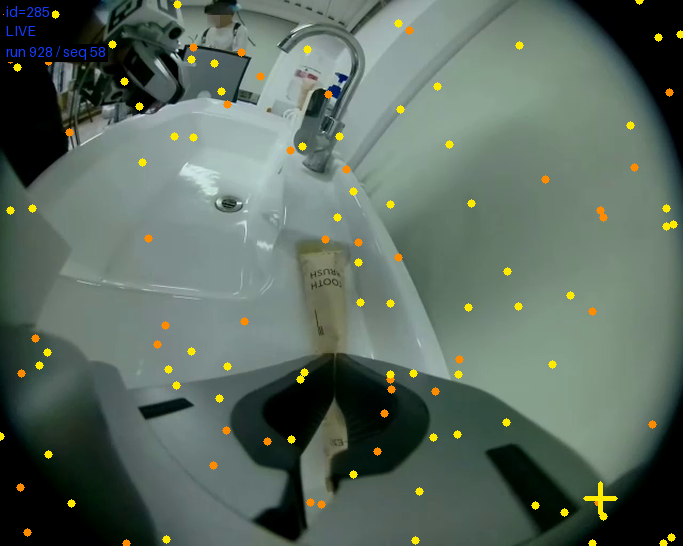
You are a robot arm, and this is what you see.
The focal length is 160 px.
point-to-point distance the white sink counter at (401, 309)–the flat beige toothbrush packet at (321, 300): 0.08 m
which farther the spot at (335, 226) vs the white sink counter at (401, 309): The spot at (335, 226)
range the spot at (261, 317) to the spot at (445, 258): 0.28 m
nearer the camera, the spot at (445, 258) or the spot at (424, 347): The spot at (424, 347)
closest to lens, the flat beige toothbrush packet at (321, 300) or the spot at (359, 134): The flat beige toothbrush packet at (321, 300)
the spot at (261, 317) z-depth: 0.12 m
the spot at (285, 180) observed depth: 0.24 m
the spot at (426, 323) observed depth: 0.15 m
